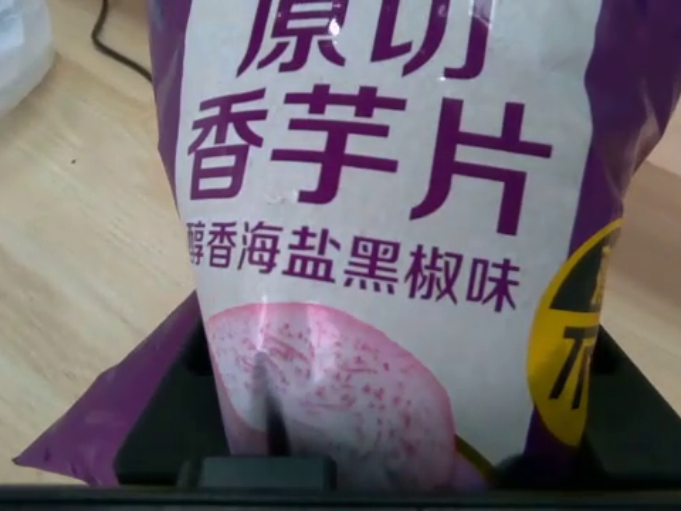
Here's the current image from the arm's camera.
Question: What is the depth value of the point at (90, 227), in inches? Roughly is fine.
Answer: 11

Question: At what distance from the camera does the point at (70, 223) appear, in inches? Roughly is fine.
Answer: 11

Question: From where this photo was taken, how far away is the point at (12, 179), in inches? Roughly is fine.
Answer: 12

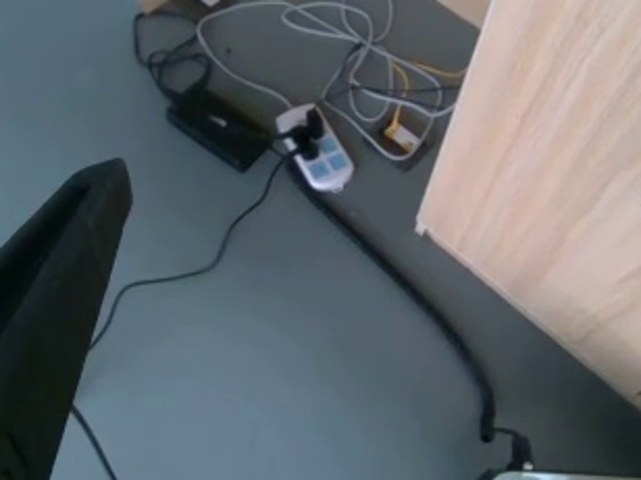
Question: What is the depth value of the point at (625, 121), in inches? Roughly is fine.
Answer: 27

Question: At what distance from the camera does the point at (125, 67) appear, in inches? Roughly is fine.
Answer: 50

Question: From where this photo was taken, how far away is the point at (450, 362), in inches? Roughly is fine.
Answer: 43

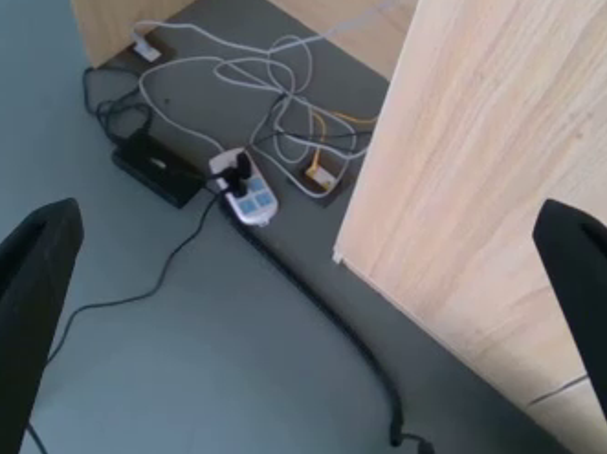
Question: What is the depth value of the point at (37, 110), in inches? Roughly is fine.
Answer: 49

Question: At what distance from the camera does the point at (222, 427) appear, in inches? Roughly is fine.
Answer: 40

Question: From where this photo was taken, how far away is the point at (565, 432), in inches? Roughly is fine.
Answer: 41

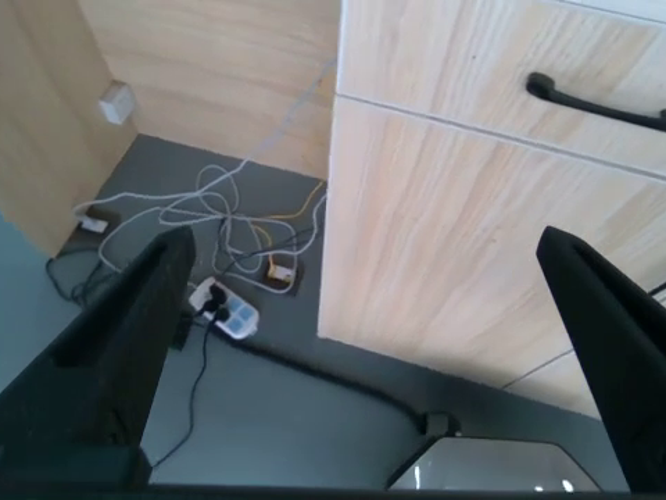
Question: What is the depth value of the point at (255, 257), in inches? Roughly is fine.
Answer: 45

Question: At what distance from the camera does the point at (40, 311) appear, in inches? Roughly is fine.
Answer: 41

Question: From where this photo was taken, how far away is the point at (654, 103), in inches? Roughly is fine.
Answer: 14

